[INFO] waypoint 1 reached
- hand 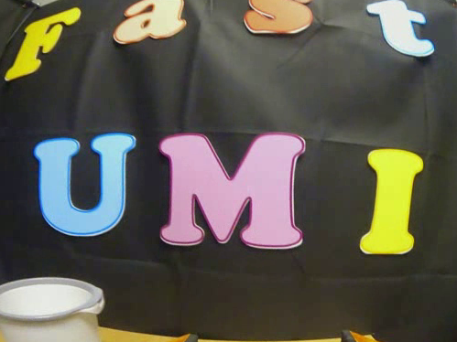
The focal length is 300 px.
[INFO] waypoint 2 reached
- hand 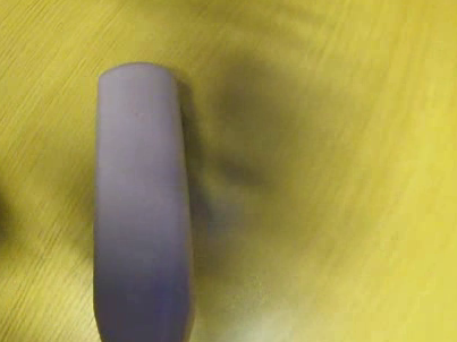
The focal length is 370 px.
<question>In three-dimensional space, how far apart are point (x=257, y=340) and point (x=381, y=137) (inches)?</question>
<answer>I get 5.9 inches.</answer>
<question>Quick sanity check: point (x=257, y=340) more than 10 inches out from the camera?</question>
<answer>no</answer>
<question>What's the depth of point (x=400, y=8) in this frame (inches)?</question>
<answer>Around 8.6 inches.</answer>
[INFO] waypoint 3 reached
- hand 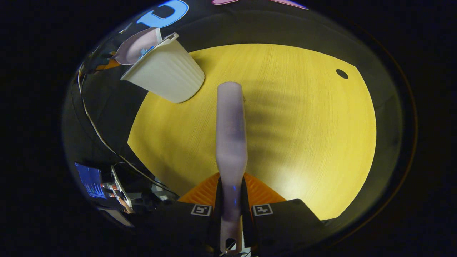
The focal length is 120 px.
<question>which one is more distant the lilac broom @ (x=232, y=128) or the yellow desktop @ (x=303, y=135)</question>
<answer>It's the yellow desktop.</answer>
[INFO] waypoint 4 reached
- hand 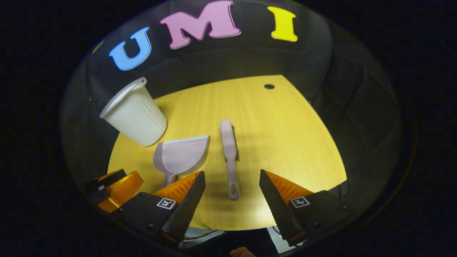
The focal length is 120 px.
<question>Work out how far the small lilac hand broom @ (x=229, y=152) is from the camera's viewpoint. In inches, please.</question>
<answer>That's 10.8 inches.</answer>
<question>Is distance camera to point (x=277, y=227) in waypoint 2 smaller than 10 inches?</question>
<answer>yes</answer>
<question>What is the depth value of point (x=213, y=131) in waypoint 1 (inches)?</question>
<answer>Estimated at 28.7 inches.</answer>
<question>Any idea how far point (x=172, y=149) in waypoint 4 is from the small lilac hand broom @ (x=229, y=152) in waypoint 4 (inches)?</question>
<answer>Roughly 8.1 inches.</answer>
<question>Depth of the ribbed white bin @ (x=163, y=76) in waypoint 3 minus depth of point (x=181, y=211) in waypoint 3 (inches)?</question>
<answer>Estimated 6.2 inches.</answer>
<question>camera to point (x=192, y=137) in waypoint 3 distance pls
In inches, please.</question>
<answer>About 11.4 inches from the camera.</answer>
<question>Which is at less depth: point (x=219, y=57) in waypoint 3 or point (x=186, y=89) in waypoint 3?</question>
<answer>Point (x=186, y=89) in waypoint 3, by the look of it.</answer>
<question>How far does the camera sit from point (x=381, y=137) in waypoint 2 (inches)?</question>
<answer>Maybe 8.0 inches.</answer>
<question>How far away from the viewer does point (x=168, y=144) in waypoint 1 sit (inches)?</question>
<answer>About 29.1 inches.</answer>
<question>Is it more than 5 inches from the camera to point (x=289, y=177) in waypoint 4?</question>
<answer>yes</answer>
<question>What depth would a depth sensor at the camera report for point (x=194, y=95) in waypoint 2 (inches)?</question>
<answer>Somewhere near 7.6 inches.</answer>
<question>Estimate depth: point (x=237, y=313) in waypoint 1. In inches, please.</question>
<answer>Somewhere near 27.1 inches.</answer>
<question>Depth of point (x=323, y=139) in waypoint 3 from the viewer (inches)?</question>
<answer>That's 7.3 inches.</answer>
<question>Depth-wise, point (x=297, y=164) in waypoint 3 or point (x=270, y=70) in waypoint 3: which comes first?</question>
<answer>Point (x=297, y=164) in waypoint 3 is closer.</answer>
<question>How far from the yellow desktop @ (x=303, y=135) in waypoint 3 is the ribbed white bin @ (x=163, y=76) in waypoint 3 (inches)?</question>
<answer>They're about 13.9 inches apart.</answer>
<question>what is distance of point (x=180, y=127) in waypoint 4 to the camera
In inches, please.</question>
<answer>I'd say 16.5 inches.</answer>
